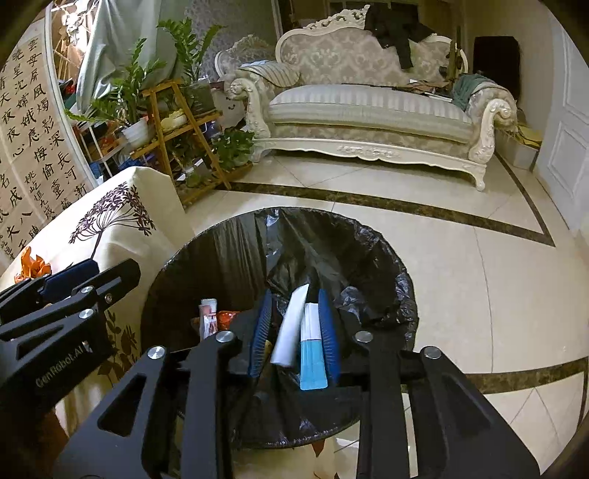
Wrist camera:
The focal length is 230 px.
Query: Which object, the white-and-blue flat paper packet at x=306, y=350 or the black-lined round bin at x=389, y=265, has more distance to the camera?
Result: black-lined round bin
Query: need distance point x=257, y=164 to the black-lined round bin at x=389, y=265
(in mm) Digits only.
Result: 1480
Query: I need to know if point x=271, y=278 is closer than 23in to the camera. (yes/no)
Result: Yes.
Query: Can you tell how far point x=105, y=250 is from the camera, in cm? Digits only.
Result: 16.2
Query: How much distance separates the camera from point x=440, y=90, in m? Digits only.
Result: 0.992
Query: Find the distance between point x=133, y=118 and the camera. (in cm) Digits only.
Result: 86.3
